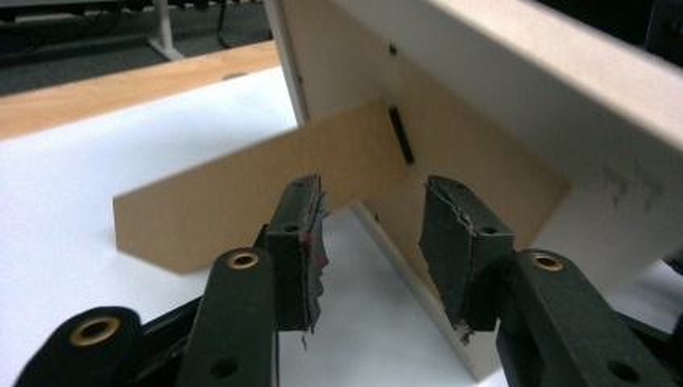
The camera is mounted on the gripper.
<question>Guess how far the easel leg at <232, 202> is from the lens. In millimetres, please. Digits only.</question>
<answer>193</answer>
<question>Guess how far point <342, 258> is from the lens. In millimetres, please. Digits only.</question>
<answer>264</answer>
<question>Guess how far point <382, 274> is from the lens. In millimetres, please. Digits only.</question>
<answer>260</answer>
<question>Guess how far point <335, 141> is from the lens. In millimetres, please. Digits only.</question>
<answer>166</answer>
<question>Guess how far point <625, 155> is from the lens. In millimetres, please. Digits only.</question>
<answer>71</answer>
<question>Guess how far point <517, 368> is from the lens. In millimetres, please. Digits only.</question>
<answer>66</answer>
